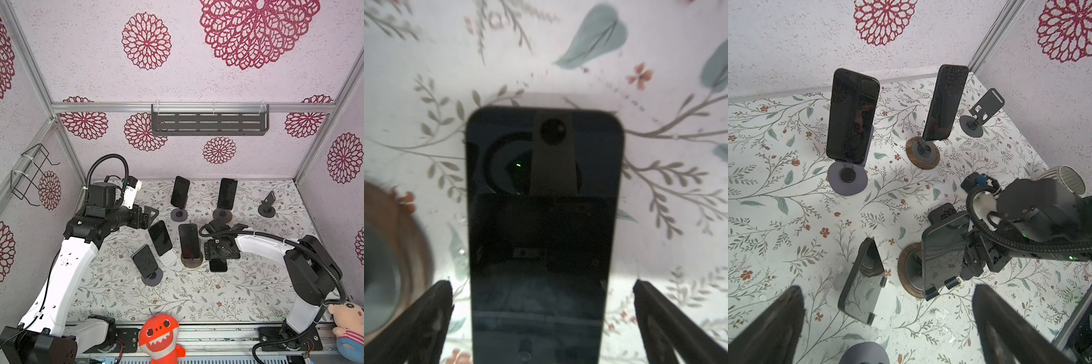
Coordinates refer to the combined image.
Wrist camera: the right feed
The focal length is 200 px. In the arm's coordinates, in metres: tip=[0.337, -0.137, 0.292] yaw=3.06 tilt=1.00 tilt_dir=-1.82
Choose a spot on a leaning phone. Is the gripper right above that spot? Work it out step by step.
Leaning phone: at (860, 284)
Where the gripper would land: (854, 301)
Gap right in the picture: about 0.006 m
Gap up in the picture: about 0.015 m
Picture right, in the arm's axes = (cos(yaw), sin(yaw)) = (cos(3.06), sin(3.06)) = (-0.997, 0.082)
Picture up, in the arm's axes = (-sin(yaw), cos(yaw)) = (-0.082, -0.997)
Move = gap right * picture right + gap up * picture up = 0.006 * (-0.997, 0.082) + 0.015 * (-0.082, -0.997) = (-0.007, -0.014) m
Target = tip + move = (0.337, -0.137) + (-0.007, -0.014) = (0.330, -0.151) m
Length of the move = sqrt((-0.007)^2 + (-0.014)^2) = 0.016 m
Lined up (within 0.02 m)? 0.016 < 0.02, so yes
